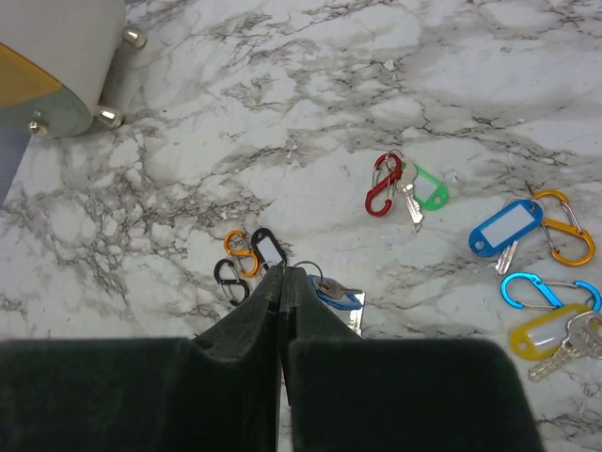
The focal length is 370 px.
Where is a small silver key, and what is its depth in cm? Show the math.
Location: (410, 173)
Edge pixels: (405, 159), (414, 231)
Size in the image = sqrt((414 - 405)**2 + (231 - 159)**2) = 73 px
True size ~ 5.7 cm
Depth = focal length * true size / size in the image = 370 * 5.7 / 73 = 28.9 cm
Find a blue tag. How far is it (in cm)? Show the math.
Location: (521, 216)
Edge pixels: (496, 213), (514, 239)
Size in the image = sqrt((514 - 496)**2 + (239 - 213)**2) = 32 px
True size ~ 2.0 cm
Depth = focal length * true size / size in the image = 370 * 2.0 / 32 = 23.1 cm
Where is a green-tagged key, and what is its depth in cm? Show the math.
Location: (431, 193)
Edge pixels: (414, 182), (445, 204)
Size in the image = sqrt((445 - 414)**2 + (204 - 182)**2) = 38 px
True size ~ 2.8 cm
Depth = focal length * true size / size in the image = 370 * 2.8 / 38 = 27.3 cm
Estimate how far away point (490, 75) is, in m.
0.28
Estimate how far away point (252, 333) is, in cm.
8.1
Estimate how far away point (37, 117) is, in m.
0.46
